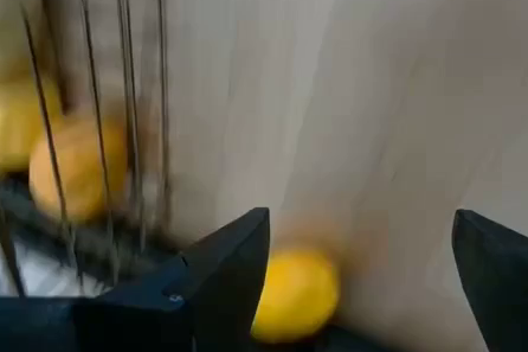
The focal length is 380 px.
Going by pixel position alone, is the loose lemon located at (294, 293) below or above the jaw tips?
The loose lemon located at (294, 293) appears below the jaw tips in the picture.
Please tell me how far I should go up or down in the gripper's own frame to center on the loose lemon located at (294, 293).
Nudge it 98mm down.
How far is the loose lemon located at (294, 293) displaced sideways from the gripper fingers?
My estimate is 24mm left.
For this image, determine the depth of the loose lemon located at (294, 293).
Maybe 231mm.
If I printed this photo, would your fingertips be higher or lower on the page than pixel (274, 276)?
In the photo, the fingertips appear higher than pixel (274, 276).
